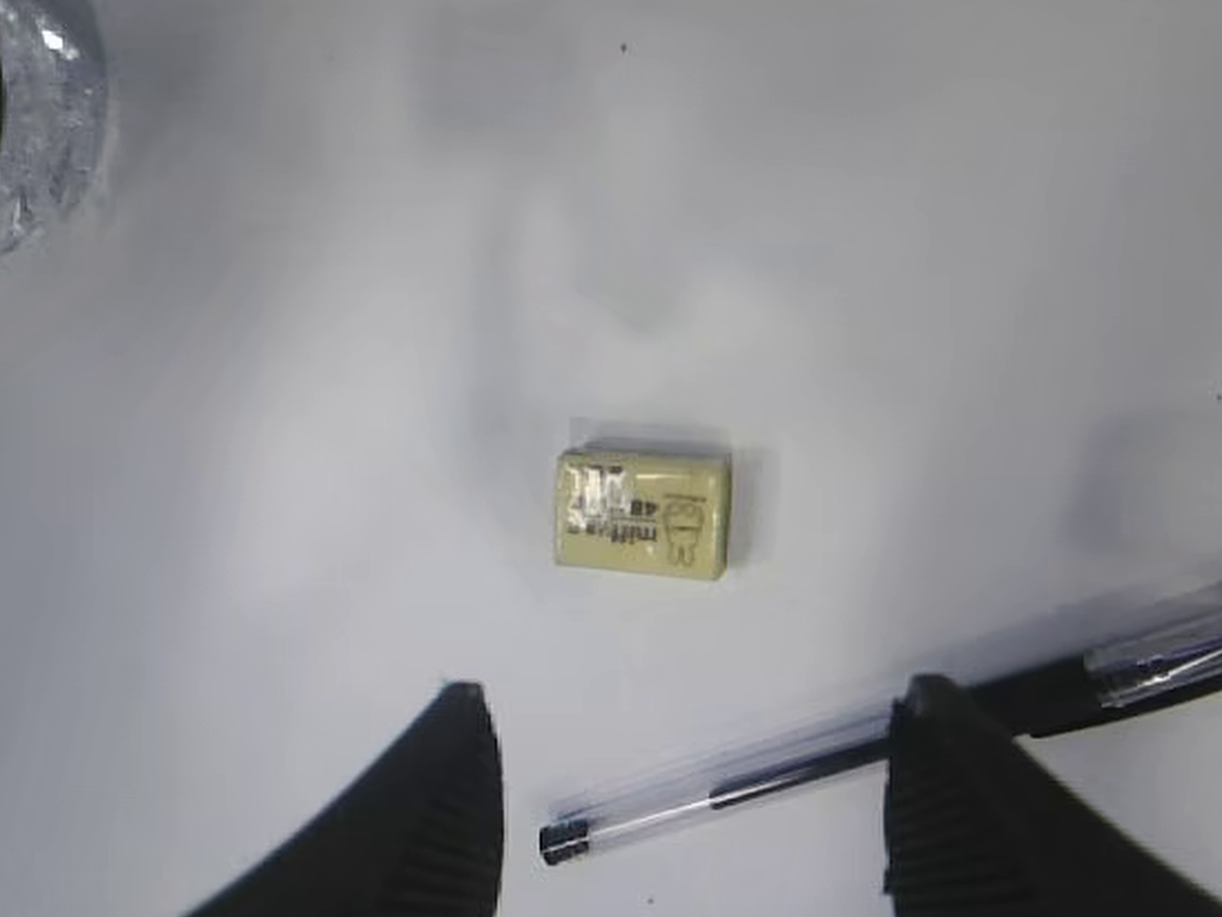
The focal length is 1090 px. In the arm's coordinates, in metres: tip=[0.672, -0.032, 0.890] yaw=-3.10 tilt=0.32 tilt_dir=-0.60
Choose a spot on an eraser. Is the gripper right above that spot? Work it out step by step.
Eraser: at (647, 507)
Going straight down, the gripper lands at: (806, 497)
Gap right in the picture ≈ -0.028 m
Gap up in the picture ≈ 0.000 m
Picture right, in the arm's axes = (cos(yaw), sin(yaw)) = (cos(-3.10), sin(-3.10)) = (-0.999, -0.042)
Picture up, in the arm's axes = (-sin(yaw), cos(yaw)) = (0.042, -0.999)
Move = gap right · picture right + gap up · picture up = -0.028 · (-0.999, -0.042) + 0.000 · (0.042, -0.999) = (0.028, 0.001) m
Goal = tip + move = (0.672, -0.032) + (0.028, 0.001) = (0.700, -0.031) m
Distance to move = √(0.028² + 0.001²) = 0.028 m
Lined up (within 0.02 m)? 0.028 ≥ 0.02, so no
